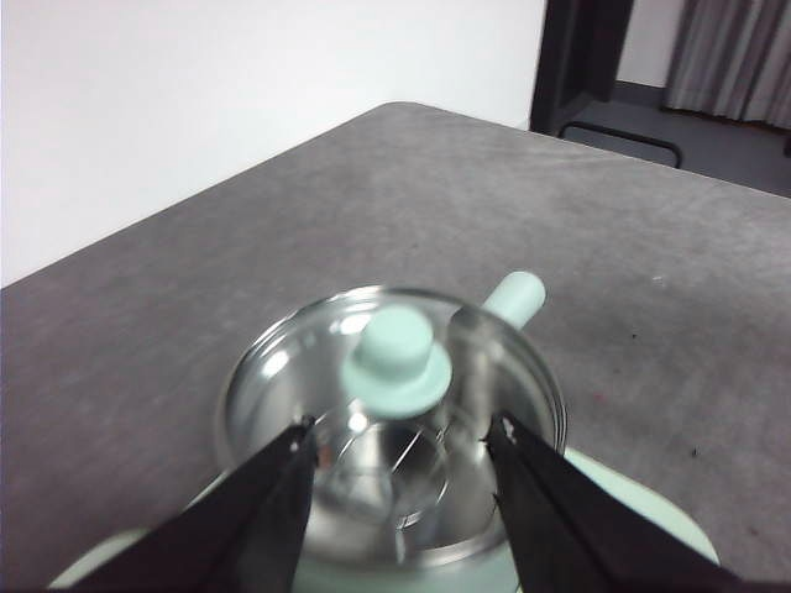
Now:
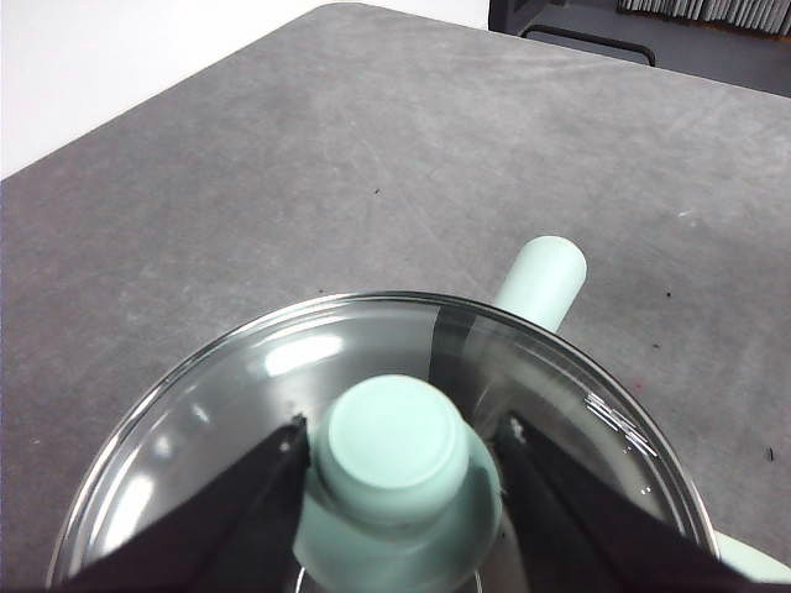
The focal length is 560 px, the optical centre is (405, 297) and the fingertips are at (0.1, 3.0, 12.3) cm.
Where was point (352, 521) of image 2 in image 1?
[375, 370]
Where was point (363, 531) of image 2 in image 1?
[380, 377]
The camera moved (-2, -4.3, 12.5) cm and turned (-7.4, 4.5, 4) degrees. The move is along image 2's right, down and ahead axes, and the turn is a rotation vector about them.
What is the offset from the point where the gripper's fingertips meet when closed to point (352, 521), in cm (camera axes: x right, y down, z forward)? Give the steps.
Match in image 1: (375, 370)
Lens distortion: small
Corrected for the turn = (375, 370) rotated by (7.4, -4.5, -4) degrees = (334, 301)
Shift in y = 301 - 521 = -220 px
Pixels from centre = 301 - 297 = 4 px
Depth = (focal length * move down - pixels from centre * move ahead) / shift = (560 * (-4.3) - 4 * 12.5) / (-220) = (-2408 - 50) / (-220) = -2458 / (-220) = 11.2 cm
Right of the camera = (x - centre x) * depth / focal length = (352 - 405) * 11.2 / 560 = -1.1 cm
Down from the camera = (y - centre y) * depth / focal length = (521 - 297) * 11.2 / 560 = 4.5 cm
From the fingertips = (right, down, depth) - fingertips = (-1.1, 4.5, 11.2) - (0.1, 3.0, 12.3) = (-1.2, 1.5, -1.1) cm
Would the fingertips close on that exact spot? maybe
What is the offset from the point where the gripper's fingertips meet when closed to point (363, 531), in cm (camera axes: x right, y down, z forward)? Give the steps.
Match in image 1: (380, 377)
Lens distortion: small
Corrected for the turn = (380, 377) rotated by (7.4, -4.5, -4) degrees = (339, 307)
Shift in y = 307 - 531 = -224 px
Pixels from centre = 307 - 297 = 10 px
Depth = (focal length * move down - pixels from centre * move ahead) / shift = (560 * (-4.3) - 10 * 12.5) / (-224) = (-2408 - 125) / (-224) = -2533 / (-224) = 11.3 cm
Right of the camera = (x - centre x) * depth / focal length = (363 - 405) * 11.3 / 560 = -0.8 cm
Down from the camera = (y - centre y) * depth / focal length = (531 - 297) * 11.3 / 560 = 4.7 cm
From the fingertips = (right, down, depth) - fingertips = (-0.8, 4.7, 11.3) - (0.1, 3.0, 12.3) = (-0.9, 1.7, -1.0) cm
Would the fingertips close on that exact spot? maybe
